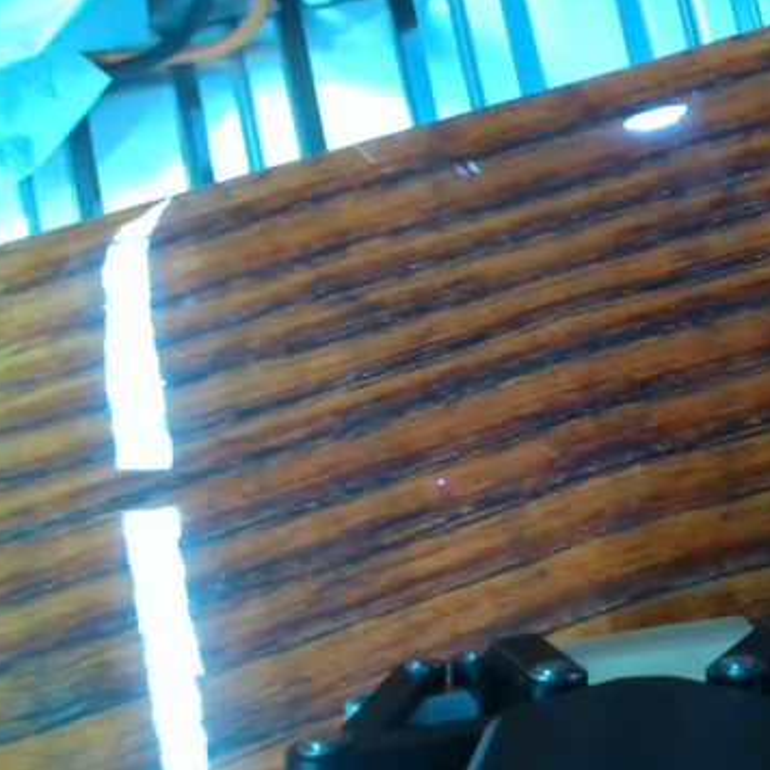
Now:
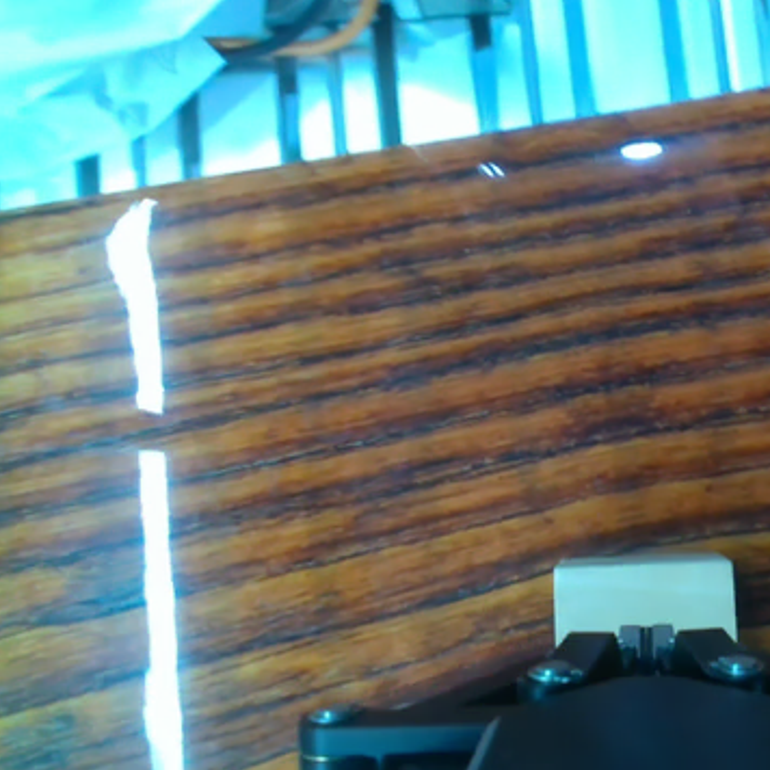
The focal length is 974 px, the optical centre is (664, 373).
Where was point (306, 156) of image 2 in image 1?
[218, 177]
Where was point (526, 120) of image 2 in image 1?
[466, 106]
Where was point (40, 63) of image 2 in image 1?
out of view
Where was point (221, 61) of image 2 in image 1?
[107, 78]
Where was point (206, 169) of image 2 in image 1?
[107, 205]
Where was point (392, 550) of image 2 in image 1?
[364, 625]
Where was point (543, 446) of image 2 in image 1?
[528, 486]
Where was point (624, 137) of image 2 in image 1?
[580, 113]
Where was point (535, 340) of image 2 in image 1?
[504, 363]
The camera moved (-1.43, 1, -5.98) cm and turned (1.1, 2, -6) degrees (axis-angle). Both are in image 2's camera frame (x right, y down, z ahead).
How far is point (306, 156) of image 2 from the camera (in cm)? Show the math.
Match in image 1: (218, 177)
Lens distortion: small
Without the rotation = (218, 177) rotated by (-1.1, -2, 6) degrees = (201, 145)
Disparity in x = 201 - 306 = -105 px
Pixels from centre = 201 - 664 = -463 px
Depth = (focal length * move right - pixels from centre * move ahead) / disparity = (974 * (-1.43) - (-463) * (-5.98)) / (-105) = (-1392.82 - 2768.74) / (-105) = -4161.56 / (-105) = 39.6 cm
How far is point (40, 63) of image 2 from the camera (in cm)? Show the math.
Match in image 1: out of view, so can't triangulate
Depth: about 34.4 cm
